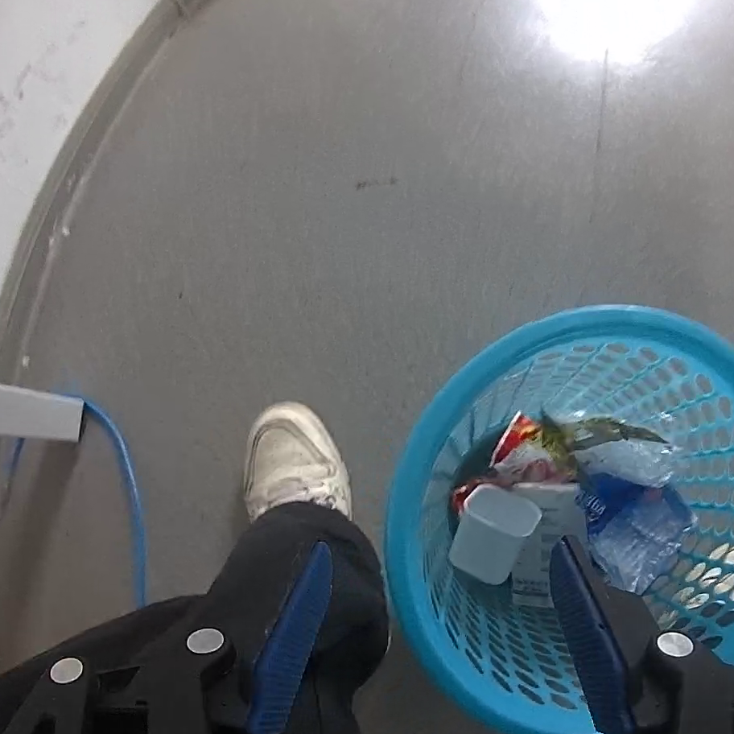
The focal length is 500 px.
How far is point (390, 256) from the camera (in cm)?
51.2
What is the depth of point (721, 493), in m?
0.327
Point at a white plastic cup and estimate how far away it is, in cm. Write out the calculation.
Location: (496, 519)
Edges: (469, 575), (512, 493)
Apparent size = sqrt((512 - 469)^2 + (575 - 493)^2) = 93 px
Actual size: about 7.8 cm
Distance from the camera = focal length * actual size / apparent size = 500 * 7.8 / 93 = 41.9 cm
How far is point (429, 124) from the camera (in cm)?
52.7
